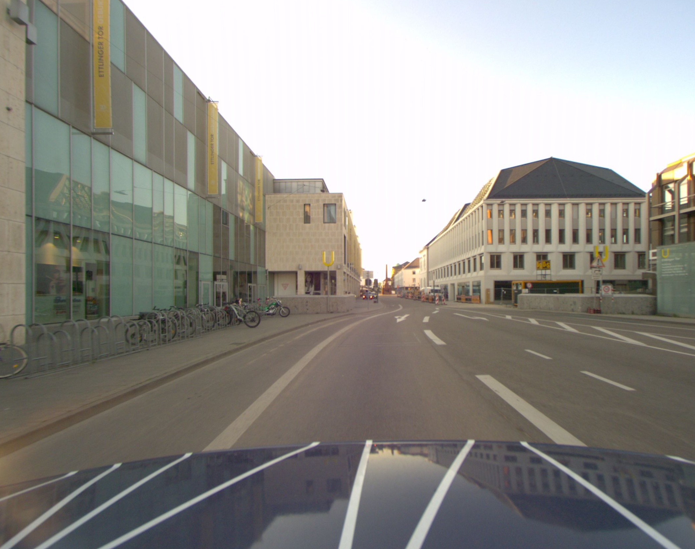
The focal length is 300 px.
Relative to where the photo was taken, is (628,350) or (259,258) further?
(259,258)

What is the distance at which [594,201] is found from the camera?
118 feet

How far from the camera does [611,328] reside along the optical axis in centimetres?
1121

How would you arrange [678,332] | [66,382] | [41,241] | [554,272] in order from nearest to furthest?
[66,382] < [678,332] < [41,241] < [554,272]

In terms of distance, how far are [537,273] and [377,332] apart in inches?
1315

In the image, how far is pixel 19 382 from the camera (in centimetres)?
636

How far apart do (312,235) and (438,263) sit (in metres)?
34.9

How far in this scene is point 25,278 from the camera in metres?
9.73

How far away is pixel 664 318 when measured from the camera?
48.7ft

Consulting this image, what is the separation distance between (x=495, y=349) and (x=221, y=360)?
6.97 metres

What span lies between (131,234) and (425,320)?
1713 cm

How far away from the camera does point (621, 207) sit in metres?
35.7

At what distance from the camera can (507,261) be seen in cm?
3669

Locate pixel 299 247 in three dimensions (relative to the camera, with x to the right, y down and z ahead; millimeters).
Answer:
(-5871, -3371, 38982)

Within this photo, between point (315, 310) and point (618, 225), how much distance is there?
1581 inches

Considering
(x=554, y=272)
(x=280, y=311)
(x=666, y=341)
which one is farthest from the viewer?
(x=554, y=272)

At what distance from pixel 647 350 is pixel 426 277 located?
7155cm

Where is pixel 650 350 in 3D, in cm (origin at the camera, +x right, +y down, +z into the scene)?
(762, 190, 690)

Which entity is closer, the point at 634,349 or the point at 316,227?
the point at 634,349

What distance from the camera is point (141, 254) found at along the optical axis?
1889 cm

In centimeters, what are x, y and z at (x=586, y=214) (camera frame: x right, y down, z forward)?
(3011, -752, 3604)

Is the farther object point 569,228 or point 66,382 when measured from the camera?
point 569,228

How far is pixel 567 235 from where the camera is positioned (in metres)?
36.3
